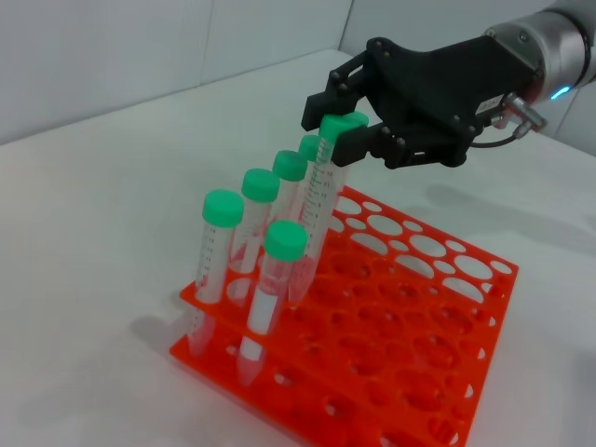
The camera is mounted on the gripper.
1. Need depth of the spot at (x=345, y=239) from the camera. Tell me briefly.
41.0 cm from the camera.
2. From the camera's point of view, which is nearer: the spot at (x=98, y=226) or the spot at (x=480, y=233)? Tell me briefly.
That's the spot at (x=98, y=226).
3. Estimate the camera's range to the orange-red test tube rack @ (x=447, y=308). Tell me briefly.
I'd estimate 37.9 cm.
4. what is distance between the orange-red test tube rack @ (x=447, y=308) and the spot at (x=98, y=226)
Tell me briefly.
It's about 24.9 cm.
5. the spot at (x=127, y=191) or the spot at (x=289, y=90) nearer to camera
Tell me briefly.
Going with the spot at (x=127, y=191).
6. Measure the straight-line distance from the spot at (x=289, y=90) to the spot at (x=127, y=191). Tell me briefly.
The distance is about 36.4 cm.
